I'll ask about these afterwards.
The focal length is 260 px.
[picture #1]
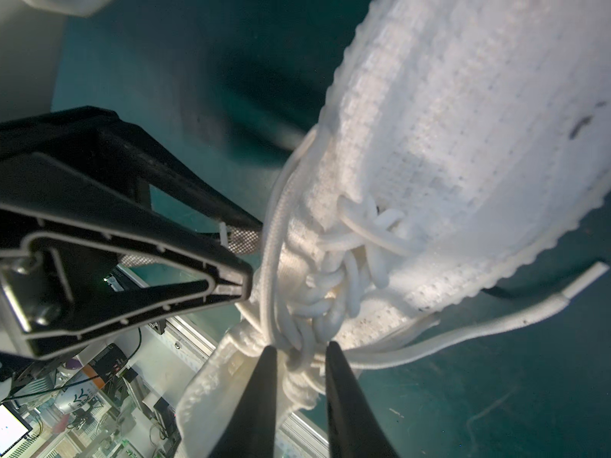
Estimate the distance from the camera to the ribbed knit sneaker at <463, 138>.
About 7.6 cm
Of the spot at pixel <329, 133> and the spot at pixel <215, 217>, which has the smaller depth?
The spot at pixel <329, 133>
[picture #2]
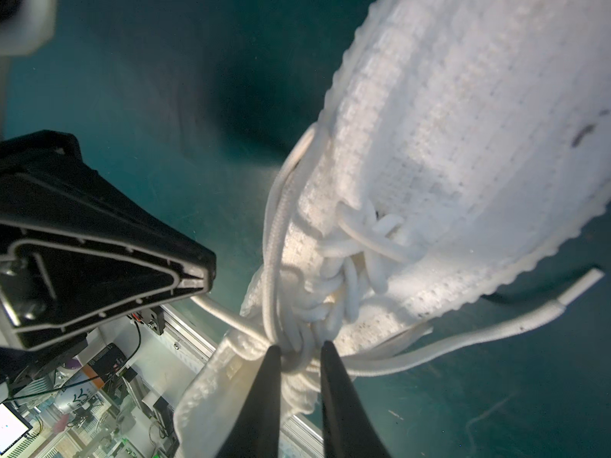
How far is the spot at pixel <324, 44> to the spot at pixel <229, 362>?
About 14.0 cm
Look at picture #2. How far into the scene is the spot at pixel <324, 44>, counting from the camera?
About 10.0 cm
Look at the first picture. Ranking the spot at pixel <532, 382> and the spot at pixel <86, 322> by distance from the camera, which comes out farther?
The spot at pixel <532, 382>
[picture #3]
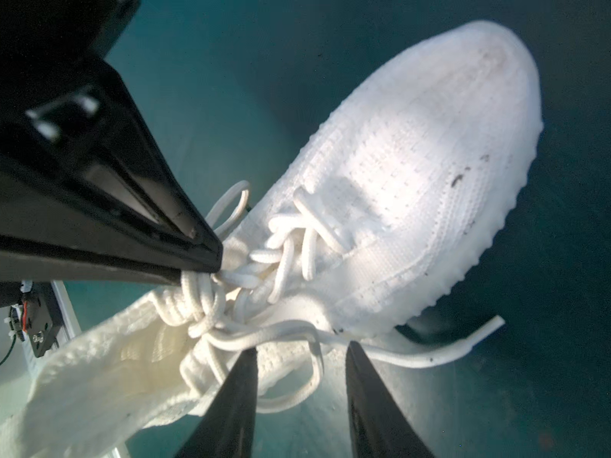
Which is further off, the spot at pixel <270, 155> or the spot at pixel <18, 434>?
The spot at pixel <270, 155>
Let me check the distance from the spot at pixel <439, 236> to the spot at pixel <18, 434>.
About 15.8 cm
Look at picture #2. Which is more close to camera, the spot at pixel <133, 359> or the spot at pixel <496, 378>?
The spot at pixel <496, 378>
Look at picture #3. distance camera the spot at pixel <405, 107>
About 10.5 cm
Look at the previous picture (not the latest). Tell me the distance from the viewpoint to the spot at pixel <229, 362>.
About 12.6 cm
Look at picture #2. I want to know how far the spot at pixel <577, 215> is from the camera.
About 7.5 cm
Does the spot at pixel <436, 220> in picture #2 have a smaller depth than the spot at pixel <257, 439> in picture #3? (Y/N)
Y
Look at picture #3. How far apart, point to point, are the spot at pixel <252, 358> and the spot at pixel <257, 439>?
About 13.4 cm
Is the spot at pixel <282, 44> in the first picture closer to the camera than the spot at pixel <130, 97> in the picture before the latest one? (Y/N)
Y
